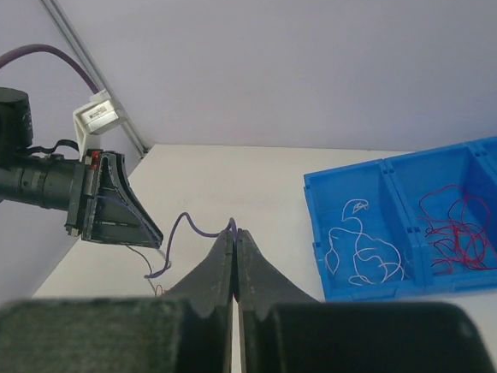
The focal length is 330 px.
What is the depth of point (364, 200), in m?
0.68
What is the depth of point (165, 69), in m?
0.88
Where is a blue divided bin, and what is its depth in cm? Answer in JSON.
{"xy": [328, 188], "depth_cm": 67.1}
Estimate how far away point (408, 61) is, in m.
0.62
